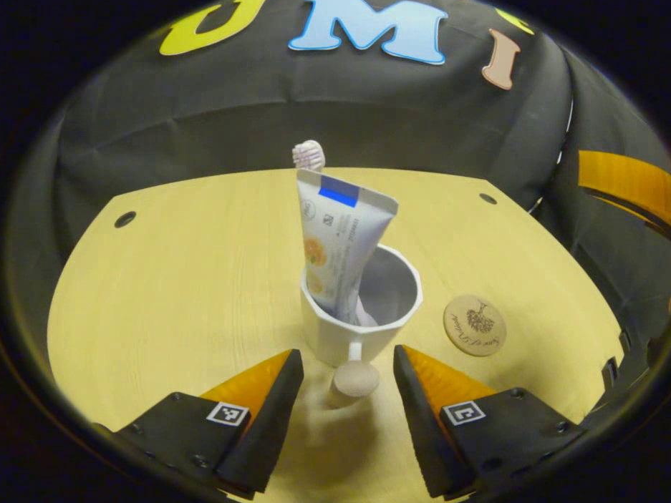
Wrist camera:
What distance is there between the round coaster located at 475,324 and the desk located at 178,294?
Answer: 15.0 inches.
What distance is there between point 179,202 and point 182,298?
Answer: 11.5 inches.
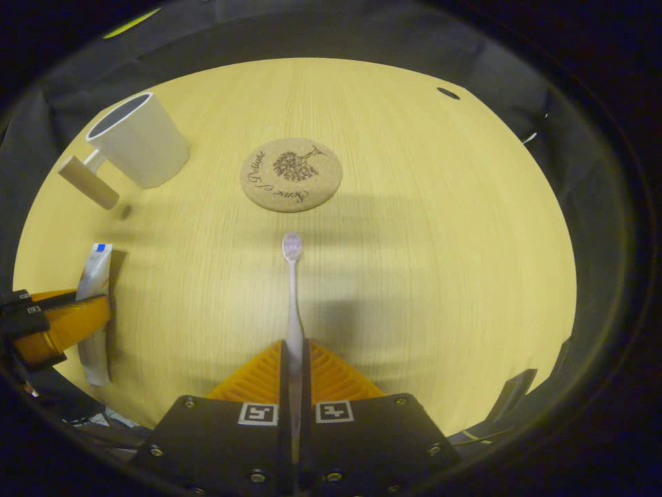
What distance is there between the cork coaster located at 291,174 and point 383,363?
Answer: 7.9 inches.
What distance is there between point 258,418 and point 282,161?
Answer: 8.8 inches.
